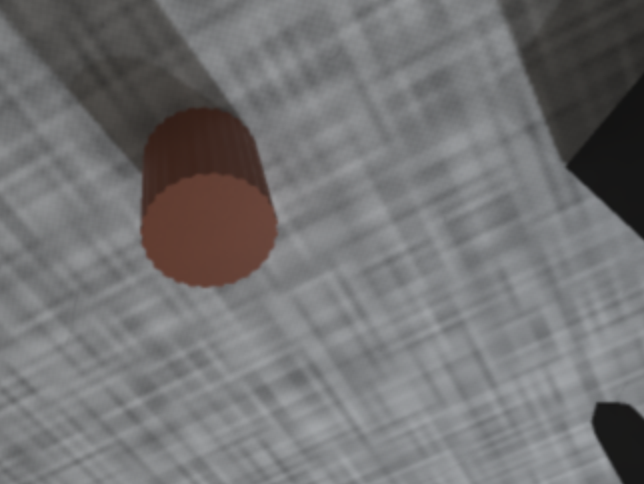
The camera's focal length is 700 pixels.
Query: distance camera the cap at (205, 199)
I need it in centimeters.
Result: 12.4 cm.
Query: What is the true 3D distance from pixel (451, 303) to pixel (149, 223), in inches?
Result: 3.7 in.
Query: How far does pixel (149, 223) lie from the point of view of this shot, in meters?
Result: 0.124 m.
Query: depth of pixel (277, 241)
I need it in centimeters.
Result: 16.8 cm.
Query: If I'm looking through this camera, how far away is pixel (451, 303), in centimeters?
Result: 19.0 cm.
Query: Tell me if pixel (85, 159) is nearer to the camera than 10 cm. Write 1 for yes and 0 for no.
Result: 0
